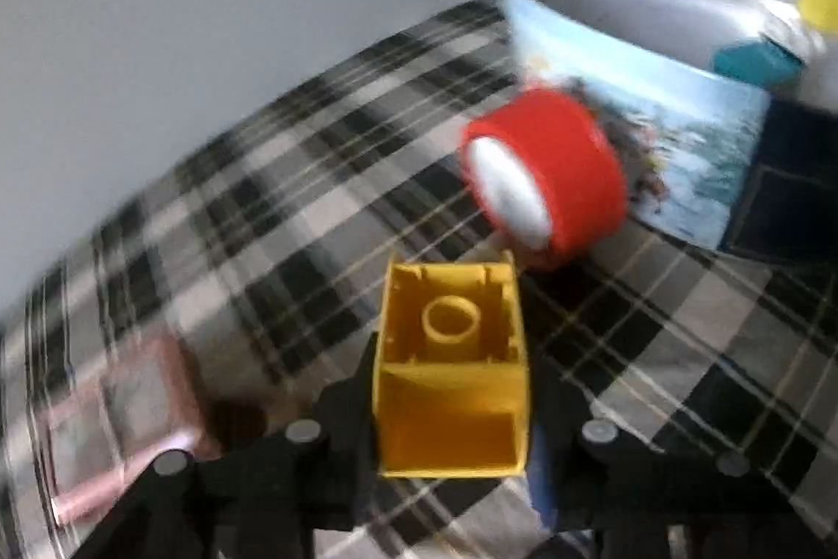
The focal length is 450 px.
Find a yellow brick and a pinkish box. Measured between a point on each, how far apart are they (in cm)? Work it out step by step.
Yellow brick: pixel (453, 377), depth ≈ 9.0 cm
Pinkish box: pixel (119, 414), depth ≈ 10.5 cm
Difference across the image ≈ 10.9 cm
Depth difference = 10.5 - 9.0 = 1.5 cm
Distance = √(difference across the image² + depth difference²) = √(10.9² + 1.5²) = 11.0 cm
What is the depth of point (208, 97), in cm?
23.7
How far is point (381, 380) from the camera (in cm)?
8.9
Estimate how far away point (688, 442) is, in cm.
10.9
